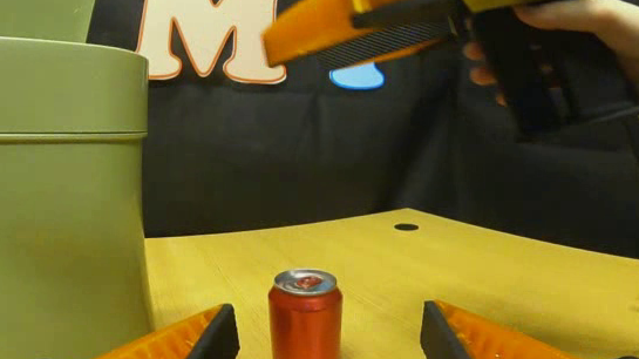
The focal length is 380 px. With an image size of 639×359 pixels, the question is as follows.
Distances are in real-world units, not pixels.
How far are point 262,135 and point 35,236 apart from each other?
64.4 centimetres

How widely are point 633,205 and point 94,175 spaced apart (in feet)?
3.415

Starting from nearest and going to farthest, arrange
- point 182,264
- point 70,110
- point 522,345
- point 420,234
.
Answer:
point 522,345, point 70,110, point 182,264, point 420,234

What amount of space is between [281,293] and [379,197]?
73.2cm

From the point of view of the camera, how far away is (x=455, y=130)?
91.1 cm

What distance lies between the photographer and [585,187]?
2.484ft

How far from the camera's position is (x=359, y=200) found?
0.924 metres

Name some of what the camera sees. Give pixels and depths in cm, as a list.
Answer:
- upright red aluminium pop can (305, 324): 24.5 cm

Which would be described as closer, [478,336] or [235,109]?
[478,336]

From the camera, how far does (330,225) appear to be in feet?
2.736

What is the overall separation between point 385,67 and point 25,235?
0.886m

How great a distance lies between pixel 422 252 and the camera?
64.6 cm

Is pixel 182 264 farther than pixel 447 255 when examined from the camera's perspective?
No

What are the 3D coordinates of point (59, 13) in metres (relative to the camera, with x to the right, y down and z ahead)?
(-0.223, -0.151, 0.232)

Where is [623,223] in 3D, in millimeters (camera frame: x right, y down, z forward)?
(753, 148, 712)

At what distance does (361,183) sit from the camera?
3.014 feet

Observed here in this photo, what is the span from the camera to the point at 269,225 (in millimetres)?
807

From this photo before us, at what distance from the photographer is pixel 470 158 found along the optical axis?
2.941 feet
